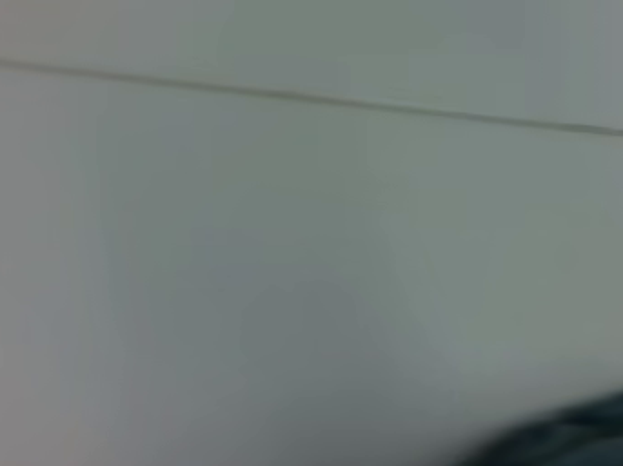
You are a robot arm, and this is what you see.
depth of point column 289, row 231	35.2 cm
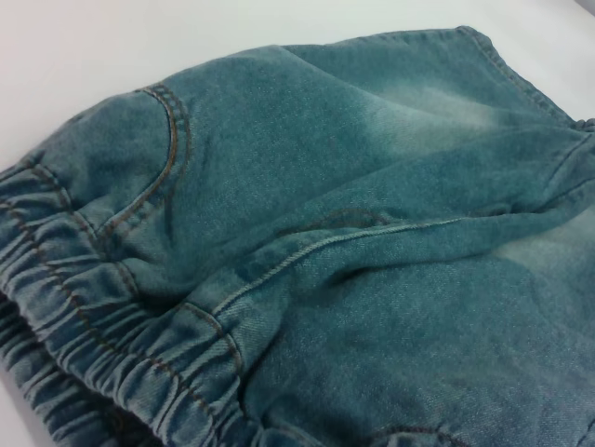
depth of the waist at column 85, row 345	19.2 cm
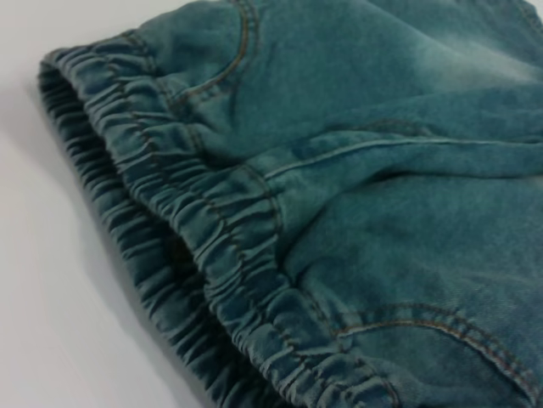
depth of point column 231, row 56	24.1 cm
